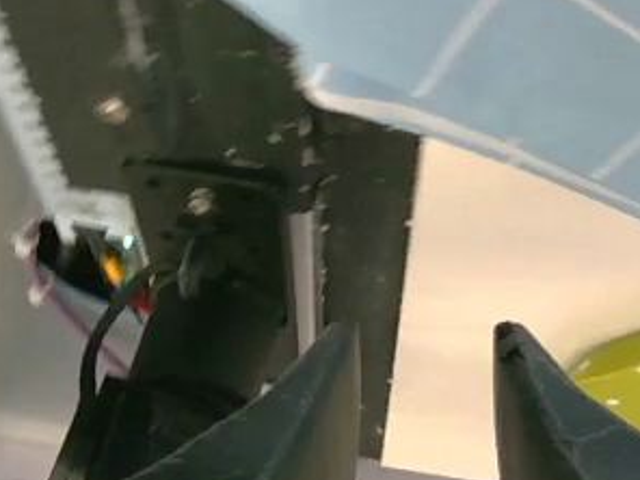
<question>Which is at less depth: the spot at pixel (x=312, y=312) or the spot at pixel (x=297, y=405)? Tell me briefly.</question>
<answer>Going with the spot at pixel (x=297, y=405).</answer>
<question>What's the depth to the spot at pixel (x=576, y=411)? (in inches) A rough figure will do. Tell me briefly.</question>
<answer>4 inches.</answer>
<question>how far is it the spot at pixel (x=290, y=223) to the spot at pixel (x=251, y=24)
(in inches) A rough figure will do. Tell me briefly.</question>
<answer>Just about 5 inches.</answer>
